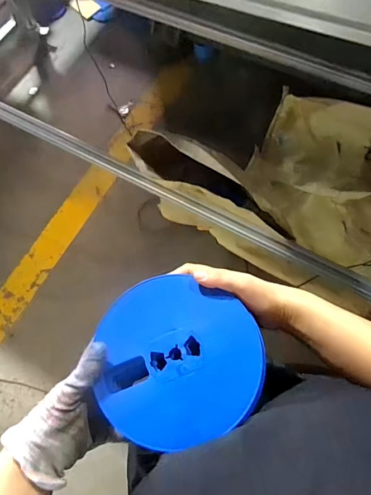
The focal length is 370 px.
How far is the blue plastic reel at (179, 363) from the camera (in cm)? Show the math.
Endpoints: (179, 274), (179, 450)
Physical size ≈ 18.1 cm
Size in the image = 450 - 274 = 176 px
Distance = focal length × physical size / size in the image = 370 × 18.1 / 176 = 38.1 cm
